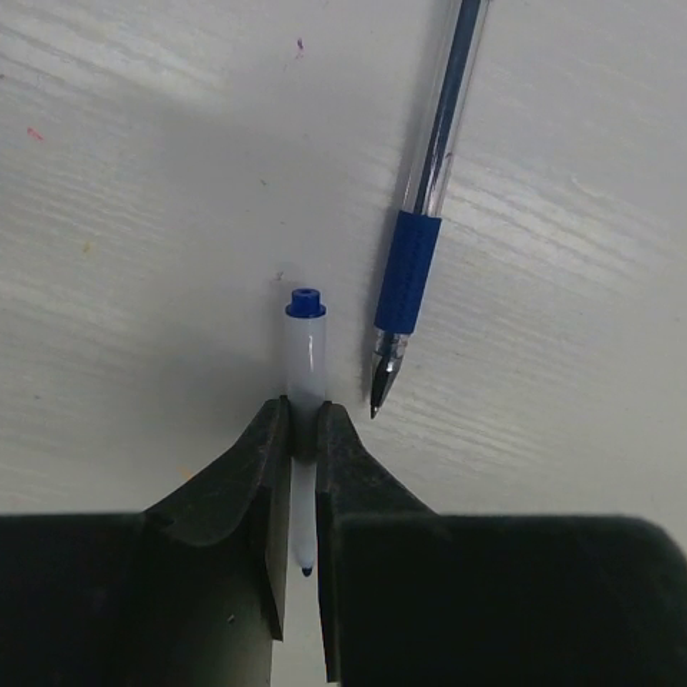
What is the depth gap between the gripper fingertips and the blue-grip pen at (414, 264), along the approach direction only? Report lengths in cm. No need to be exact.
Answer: 2 centimeters.
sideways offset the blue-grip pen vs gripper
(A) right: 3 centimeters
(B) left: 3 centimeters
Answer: A
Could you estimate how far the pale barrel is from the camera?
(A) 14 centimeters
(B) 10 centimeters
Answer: A
